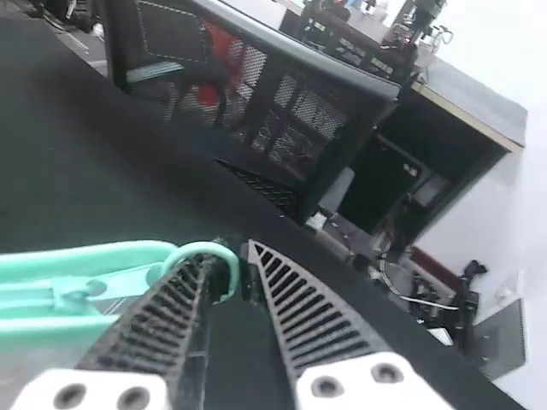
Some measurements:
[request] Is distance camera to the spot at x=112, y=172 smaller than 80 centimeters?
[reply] yep
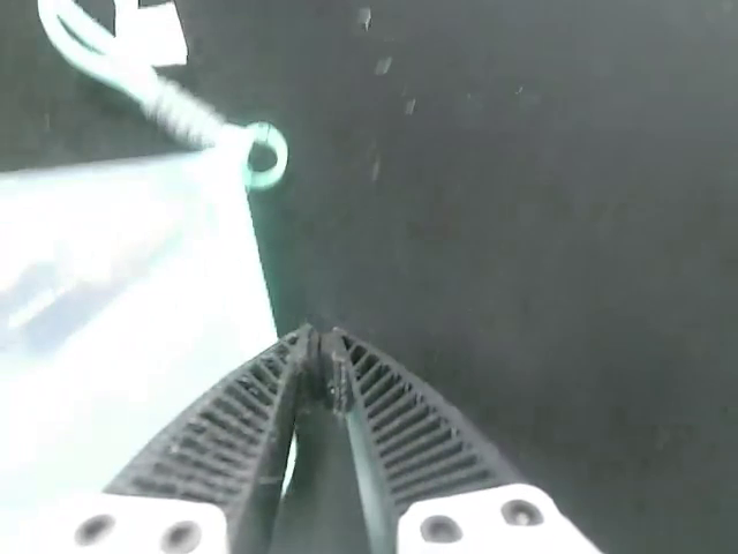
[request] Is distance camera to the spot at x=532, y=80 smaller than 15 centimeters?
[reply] nope
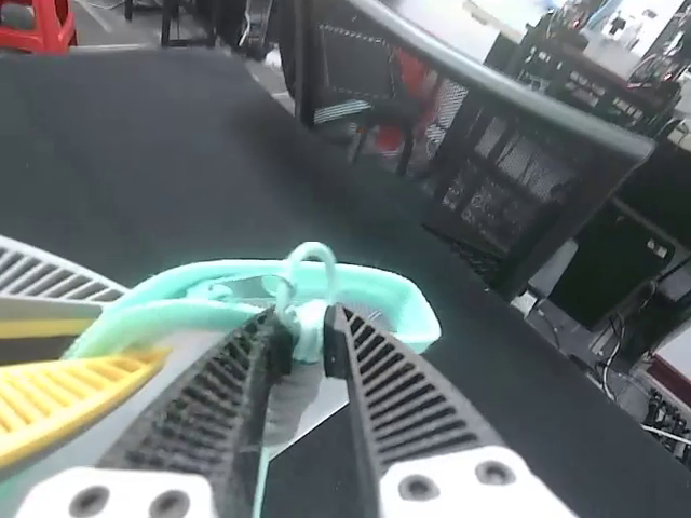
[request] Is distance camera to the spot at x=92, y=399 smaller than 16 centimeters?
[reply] yep
